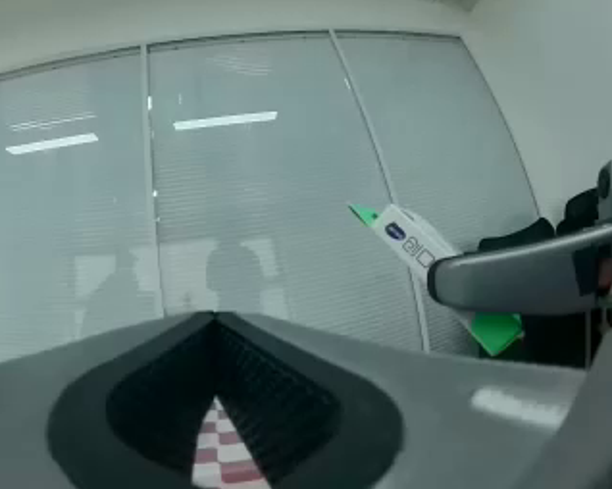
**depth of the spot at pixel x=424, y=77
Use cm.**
Around 153.8 cm.

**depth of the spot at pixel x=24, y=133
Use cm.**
Around 84.5 cm.

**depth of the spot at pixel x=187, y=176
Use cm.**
Around 109.6 cm.

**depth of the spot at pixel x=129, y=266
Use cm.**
Around 99.8 cm.

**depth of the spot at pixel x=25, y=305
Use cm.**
Around 83.9 cm.

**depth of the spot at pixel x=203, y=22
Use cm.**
Around 115.2 cm.

